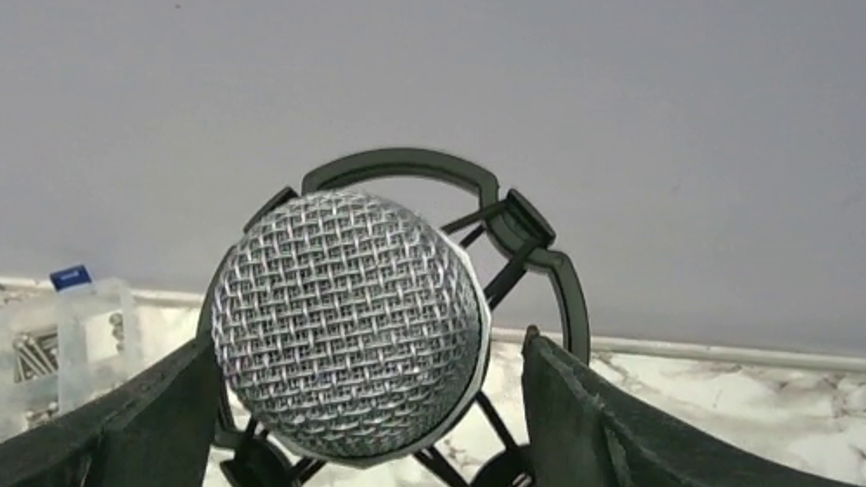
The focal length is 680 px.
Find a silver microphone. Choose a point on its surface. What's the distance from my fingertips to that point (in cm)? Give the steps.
Where the fingertips would meet: pixel (369, 352), depth ≈ 14.9 cm
Silver microphone: pixel (352, 311), depth ≈ 12.7 cm
Ahead = object depth − fingertip depth = 12.7 − 14.9 = -2.2 cm
Right of the fingertips ≈ -0.2 cm
Down from the fingertips ≈ -1.0 cm
Total distance = √(ahead² + right² + down²) = √((-2.2)² + (-0.2)² + (-1.0)²) = 2.4 cm
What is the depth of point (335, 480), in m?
0.46
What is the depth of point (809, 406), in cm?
46.9
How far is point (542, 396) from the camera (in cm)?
12.8
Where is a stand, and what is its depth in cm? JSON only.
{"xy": [267, 482], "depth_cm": 15.3}
